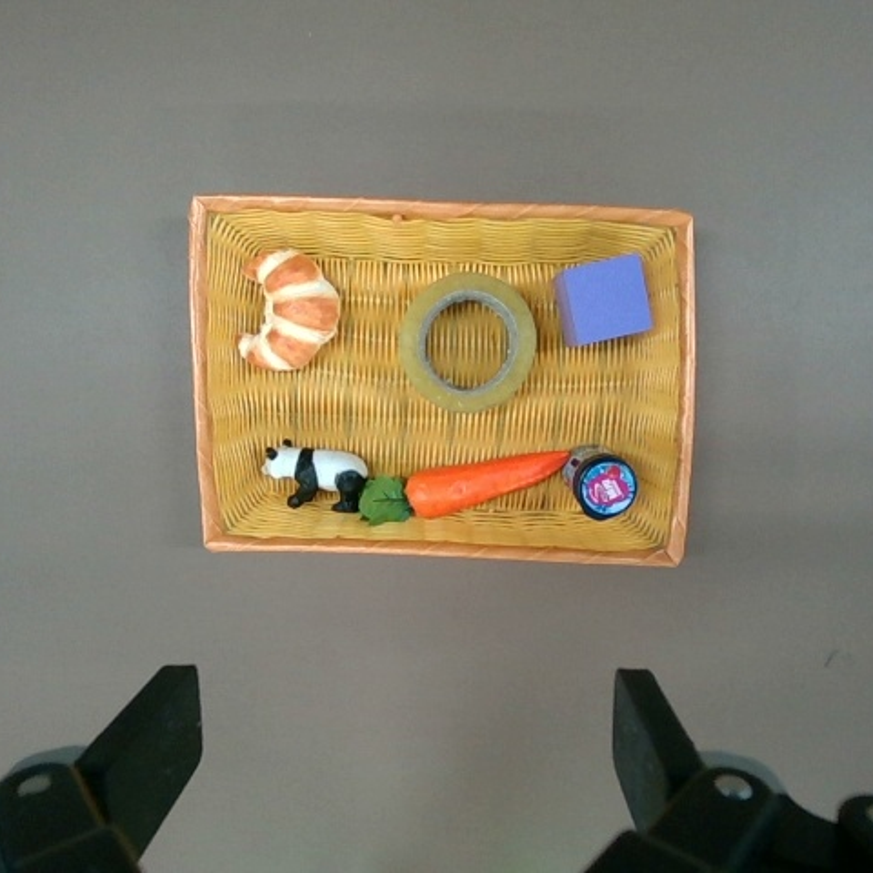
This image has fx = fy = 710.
**Question:** What do the fingertips have to move, sideways, up/down and forward/back, to reach the tape at <484, 290>? In metres, please. Answer in JSON. Count right and up and forward as positive.
**Answer:** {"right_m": 0.036, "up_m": 0.150, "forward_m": 0.414}

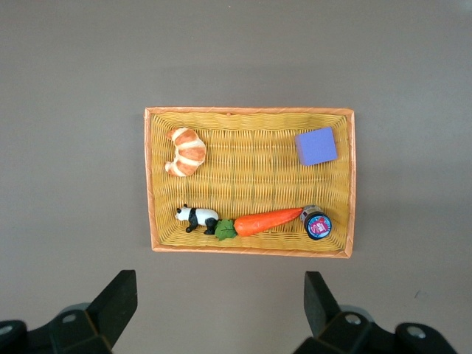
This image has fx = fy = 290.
**Question:** What do the fingertips have to move, sideways, up/down and forward/back, to reach the basket at <251, 173>? In metres, please. Answer in JSON. Use signs: + is right and up and forward.
**Answer:** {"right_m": 0.038, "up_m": 0.037, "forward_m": 0.444}

